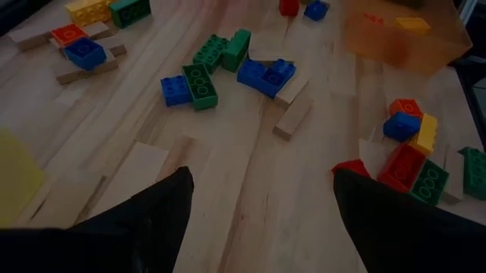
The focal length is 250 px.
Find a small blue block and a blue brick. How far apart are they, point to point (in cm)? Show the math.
Small blue block: pixel (85, 52), depth ≈ 30.4 cm
Blue brick: pixel (402, 125), depth ≈ 32.9 cm
Difference in the image plane ≈ 42.2 cm
Depth difference = 32.9 - 30.4 = 2.5 cm
Straight-line distance = sqrt(difference in the image plane^2 + depth difference^2) = sqrt(42.2^2 + 2.5^2) = 42.3 cm
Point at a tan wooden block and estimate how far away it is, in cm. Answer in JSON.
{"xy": [285, 127], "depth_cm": 31.6}
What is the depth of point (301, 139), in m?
0.327
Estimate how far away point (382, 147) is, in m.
0.341
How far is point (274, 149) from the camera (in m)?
0.313
